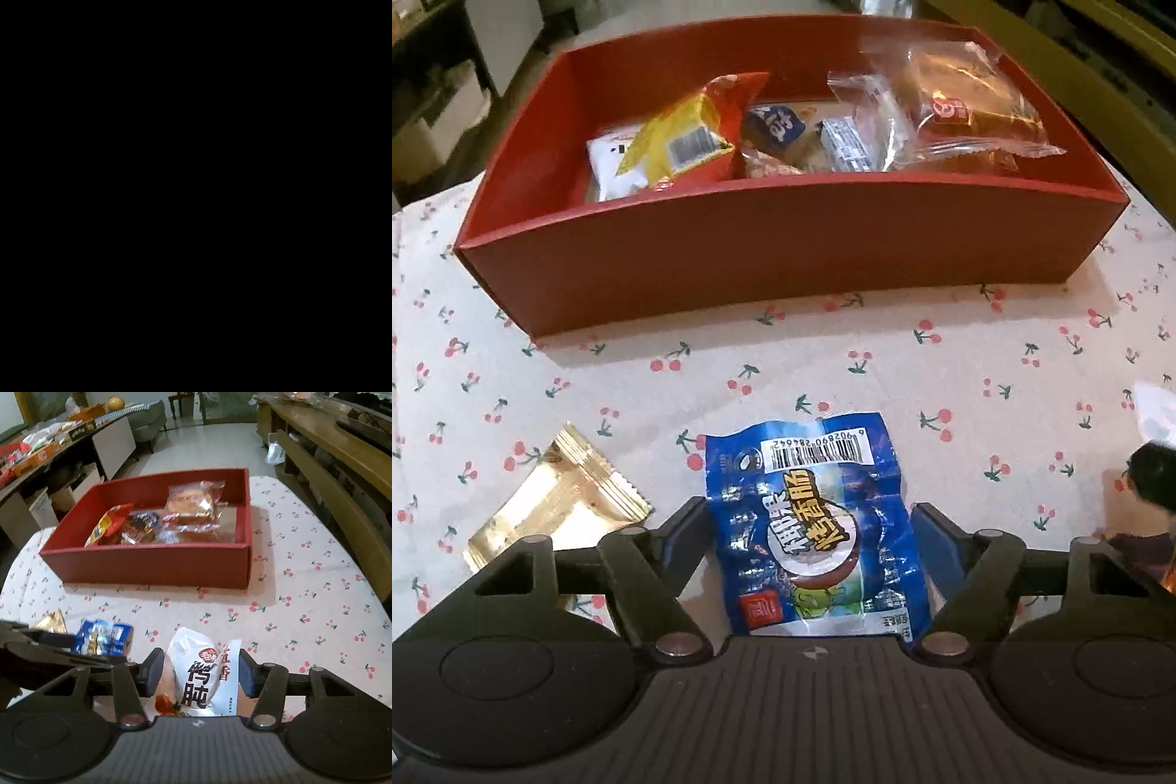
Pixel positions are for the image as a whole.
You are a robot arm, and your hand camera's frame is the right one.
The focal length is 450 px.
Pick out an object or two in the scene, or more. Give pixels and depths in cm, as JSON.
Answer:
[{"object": "red box", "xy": [780, 240], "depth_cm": 16.4}, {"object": "blue packet", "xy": [816, 531], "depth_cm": 14.3}]

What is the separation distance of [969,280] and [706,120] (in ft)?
0.46

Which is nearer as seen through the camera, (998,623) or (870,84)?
(998,623)

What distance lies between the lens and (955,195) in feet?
0.48

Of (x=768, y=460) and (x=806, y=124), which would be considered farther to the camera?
(x=806, y=124)

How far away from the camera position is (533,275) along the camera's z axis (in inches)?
6.16

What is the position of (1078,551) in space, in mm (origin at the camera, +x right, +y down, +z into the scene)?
(63, 34, 78)

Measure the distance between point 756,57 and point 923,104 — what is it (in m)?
0.15

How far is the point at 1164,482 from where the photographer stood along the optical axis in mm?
91

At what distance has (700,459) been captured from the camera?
0.17 meters

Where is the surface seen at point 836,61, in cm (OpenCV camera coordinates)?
(3.1, -22.5, 24.4)

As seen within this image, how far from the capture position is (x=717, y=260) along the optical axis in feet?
0.56

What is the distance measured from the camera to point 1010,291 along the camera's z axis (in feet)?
0.67

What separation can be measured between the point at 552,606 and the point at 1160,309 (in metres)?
0.32

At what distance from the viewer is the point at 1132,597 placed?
0.06 m

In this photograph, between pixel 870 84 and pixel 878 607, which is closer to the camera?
pixel 878 607

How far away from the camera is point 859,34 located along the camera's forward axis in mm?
225

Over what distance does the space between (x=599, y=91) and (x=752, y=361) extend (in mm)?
230
